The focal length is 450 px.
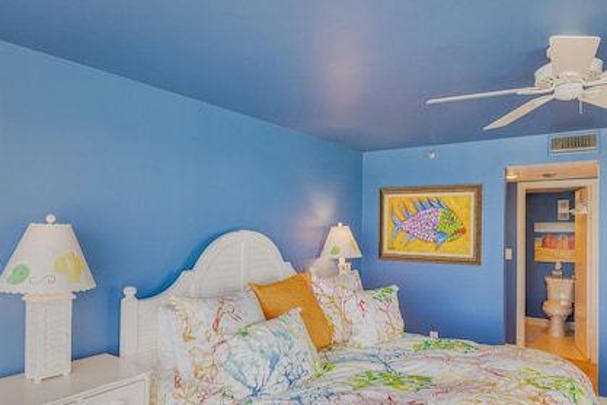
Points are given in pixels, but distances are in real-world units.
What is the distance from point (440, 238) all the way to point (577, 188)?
2.70 m

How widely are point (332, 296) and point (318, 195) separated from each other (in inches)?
50.4

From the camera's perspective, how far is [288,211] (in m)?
3.83

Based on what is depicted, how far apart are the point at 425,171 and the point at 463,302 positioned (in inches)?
52.5

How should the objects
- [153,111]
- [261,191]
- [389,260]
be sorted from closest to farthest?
[153,111], [261,191], [389,260]

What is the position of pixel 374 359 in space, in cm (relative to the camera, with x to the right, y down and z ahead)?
(43, 94, 265)

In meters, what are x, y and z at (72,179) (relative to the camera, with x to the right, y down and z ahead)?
(-1.21, -0.11, 2.34)

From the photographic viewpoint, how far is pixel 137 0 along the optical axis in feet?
5.72

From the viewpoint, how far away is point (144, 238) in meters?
2.67

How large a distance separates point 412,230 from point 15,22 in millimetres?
3702

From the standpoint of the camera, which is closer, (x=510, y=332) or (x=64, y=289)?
(x=64, y=289)

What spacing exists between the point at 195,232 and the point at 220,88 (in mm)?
950

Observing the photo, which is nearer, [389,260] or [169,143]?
[169,143]

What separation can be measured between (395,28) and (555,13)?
24.0 inches

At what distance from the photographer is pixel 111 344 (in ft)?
8.08

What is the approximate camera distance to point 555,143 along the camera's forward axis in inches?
152

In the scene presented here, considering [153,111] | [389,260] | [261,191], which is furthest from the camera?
[389,260]

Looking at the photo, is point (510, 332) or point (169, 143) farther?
point (510, 332)

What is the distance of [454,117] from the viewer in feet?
11.0

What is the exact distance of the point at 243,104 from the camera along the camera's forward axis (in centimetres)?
312

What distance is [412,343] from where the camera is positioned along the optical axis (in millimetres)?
3008

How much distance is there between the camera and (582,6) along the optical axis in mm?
1728

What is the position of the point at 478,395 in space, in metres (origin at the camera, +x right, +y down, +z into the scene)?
(0.81, 0.90, 2.03)
